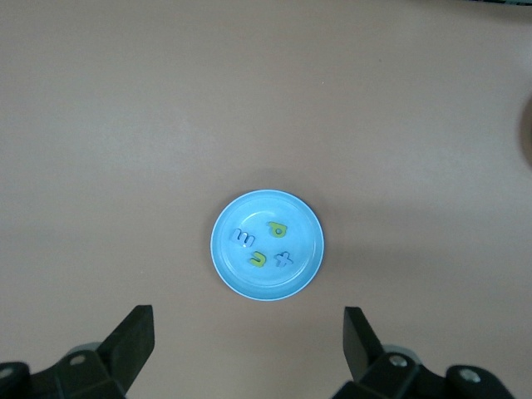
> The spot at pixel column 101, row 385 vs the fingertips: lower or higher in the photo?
lower
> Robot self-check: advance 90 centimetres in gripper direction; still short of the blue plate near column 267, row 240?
nope
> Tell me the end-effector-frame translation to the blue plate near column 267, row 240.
0.7 centimetres to the right; 4.4 centimetres down; 42.3 centimetres forward
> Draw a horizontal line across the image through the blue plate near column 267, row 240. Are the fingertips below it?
yep
